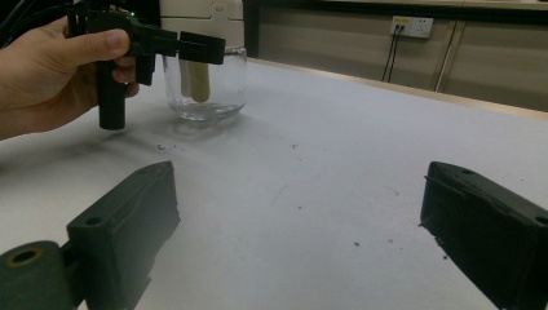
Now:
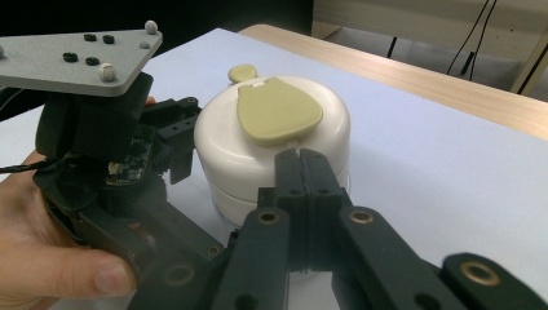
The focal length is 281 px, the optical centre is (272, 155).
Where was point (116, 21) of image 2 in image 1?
hidden
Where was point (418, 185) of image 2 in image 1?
[323, 108]
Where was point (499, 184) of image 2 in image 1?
[371, 106]
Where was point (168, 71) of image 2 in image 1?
hidden
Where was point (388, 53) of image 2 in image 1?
hidden
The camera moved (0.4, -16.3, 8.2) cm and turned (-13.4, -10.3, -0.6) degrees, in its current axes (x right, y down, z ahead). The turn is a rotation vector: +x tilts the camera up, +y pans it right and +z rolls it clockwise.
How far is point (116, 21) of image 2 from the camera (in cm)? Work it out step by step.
Same point in image 1: hidden, so can't triangulate
Depth ~ 64.8 cm
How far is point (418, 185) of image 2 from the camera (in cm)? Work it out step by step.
Same point in image 1: (323, 108)
Lens distortion: small
With the camera's turn undone = (323, 108) rotated by (13.4, 10.3, 0.6) degrees = (385, 32)
Disparity in y = 32 - 185 = -153 px
Pixels from centre = 32 - 155 = -123 px
Depth = (focal length * move down - pixels from centre * move ahead) / disparity = (281 * (-16.3) - (-123) * 8.2) / (-153) = (-4580.3 - (-1008.6)) / (-153) = -3571.7 / (-153) = 23.3 cm
